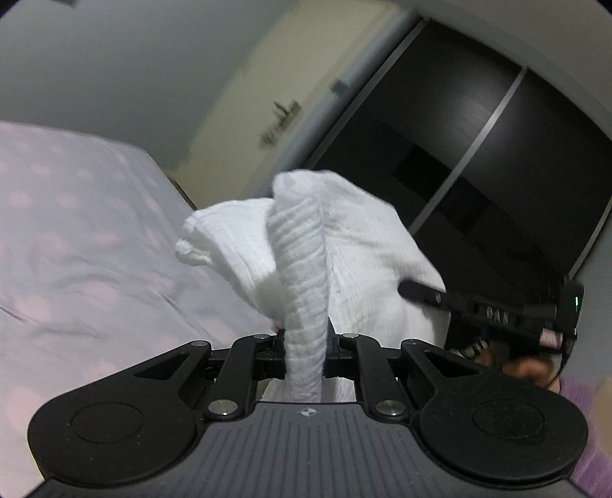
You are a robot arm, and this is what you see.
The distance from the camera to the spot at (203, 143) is 216 cm.
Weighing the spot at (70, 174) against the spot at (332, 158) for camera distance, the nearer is the spot at (70, 174).
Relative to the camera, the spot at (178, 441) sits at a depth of 4 cm.
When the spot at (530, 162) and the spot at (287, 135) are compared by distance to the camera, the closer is the spot at (530, 162).
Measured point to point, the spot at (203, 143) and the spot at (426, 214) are 183 cm apart.
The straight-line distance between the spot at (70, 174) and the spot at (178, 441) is 91 cm.
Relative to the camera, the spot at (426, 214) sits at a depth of 146 cm.
